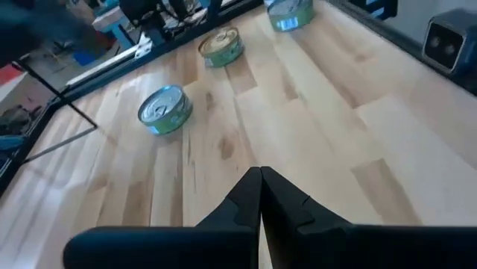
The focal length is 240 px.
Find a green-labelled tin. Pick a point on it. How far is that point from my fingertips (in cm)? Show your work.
Where the fingertips would meet: at (262, 178), depth ≈ 11.0 cm
Green-labelled tin: at (165, 111), depth ≈ 37.3 cm
Forward = object depth − fingertip depth = 37.3 − 11.0 = 26.3 cm
Right of the fingertips ≈ -12.6 cm
Down from the fingertips ≈ -5.7 cm
Total distance = √(forward² + right² + down²) = √(26.3² + (-12.6)² + (-5.7)²) = 29.7 cm
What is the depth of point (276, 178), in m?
0.091
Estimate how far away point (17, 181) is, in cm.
48.0
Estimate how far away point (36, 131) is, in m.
0.589
